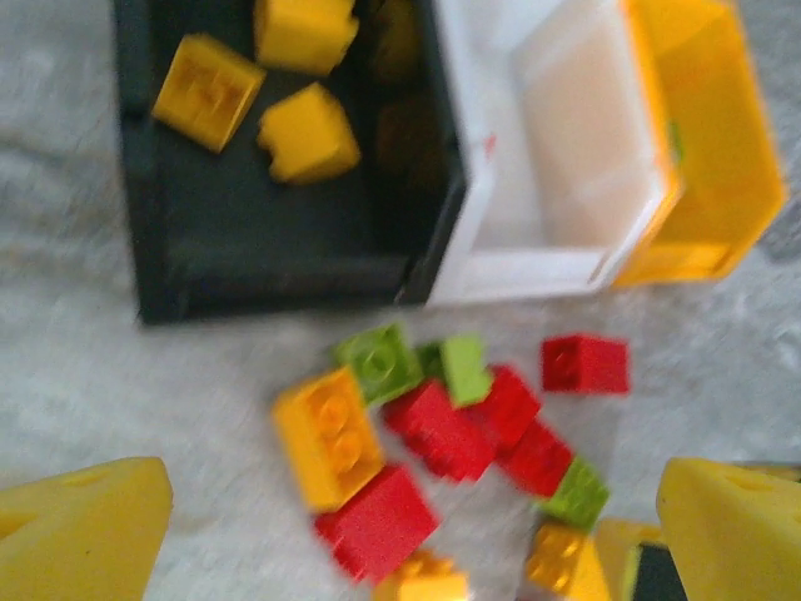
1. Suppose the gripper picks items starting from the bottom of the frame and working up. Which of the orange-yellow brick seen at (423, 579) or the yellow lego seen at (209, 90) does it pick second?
The yellow lego
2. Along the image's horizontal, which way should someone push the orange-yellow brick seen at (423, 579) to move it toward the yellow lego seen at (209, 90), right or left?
Left
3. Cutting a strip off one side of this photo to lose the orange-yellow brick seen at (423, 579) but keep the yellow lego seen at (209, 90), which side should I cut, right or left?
Right
